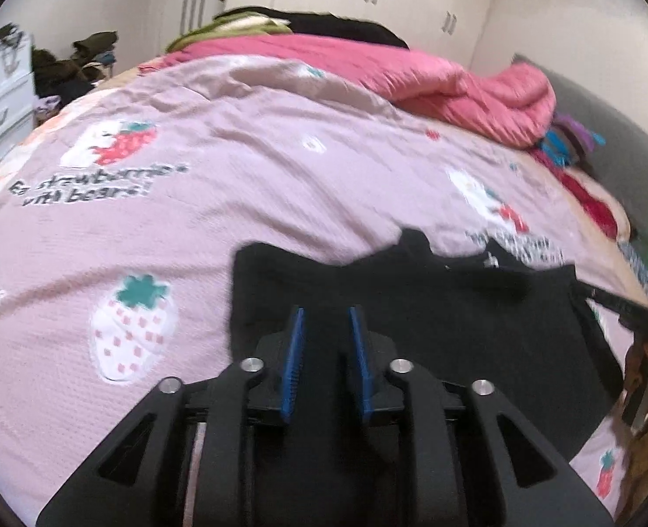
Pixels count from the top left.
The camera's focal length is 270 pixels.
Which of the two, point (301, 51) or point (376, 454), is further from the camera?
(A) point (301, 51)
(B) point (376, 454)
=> A
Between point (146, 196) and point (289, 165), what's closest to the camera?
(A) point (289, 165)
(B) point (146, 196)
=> B
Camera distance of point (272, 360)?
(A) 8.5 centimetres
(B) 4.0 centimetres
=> A
